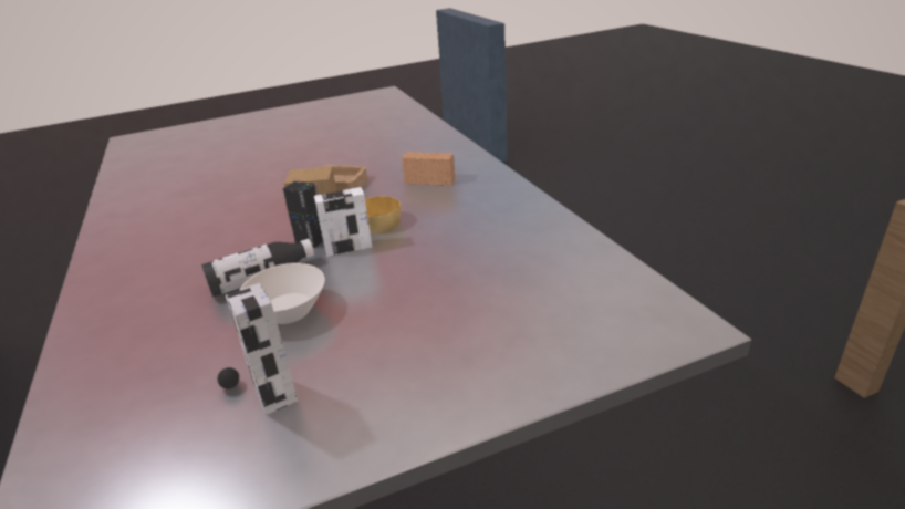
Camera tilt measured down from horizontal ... 31 deg
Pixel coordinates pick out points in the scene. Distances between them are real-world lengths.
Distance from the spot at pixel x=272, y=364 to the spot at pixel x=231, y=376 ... 93 mm
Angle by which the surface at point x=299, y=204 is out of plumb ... 0 deg
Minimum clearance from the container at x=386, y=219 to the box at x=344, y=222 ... 20 mm
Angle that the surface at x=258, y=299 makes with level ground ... 0 deg
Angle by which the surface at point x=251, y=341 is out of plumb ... 0 deg
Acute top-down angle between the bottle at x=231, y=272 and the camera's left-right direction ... 31 deg
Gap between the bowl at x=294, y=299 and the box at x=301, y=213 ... 123 mm
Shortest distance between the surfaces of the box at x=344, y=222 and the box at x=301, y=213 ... 20 mm
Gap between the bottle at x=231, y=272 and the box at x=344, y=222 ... 24 mm
